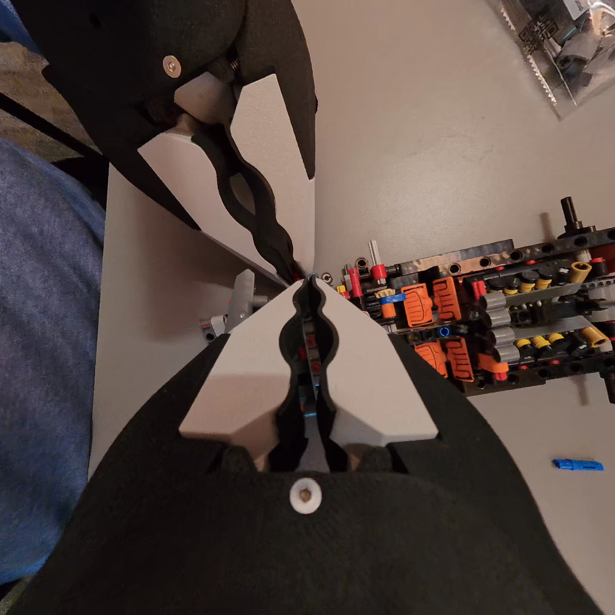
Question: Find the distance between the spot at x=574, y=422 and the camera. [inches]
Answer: 6.6 in

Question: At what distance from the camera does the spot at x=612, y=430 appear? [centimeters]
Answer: 16.5 cm

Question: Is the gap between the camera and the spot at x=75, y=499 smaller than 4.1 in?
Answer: nope

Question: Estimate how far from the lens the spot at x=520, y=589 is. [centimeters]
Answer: 3.9 cm

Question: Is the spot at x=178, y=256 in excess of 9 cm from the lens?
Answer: yep

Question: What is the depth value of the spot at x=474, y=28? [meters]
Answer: 0.172 m

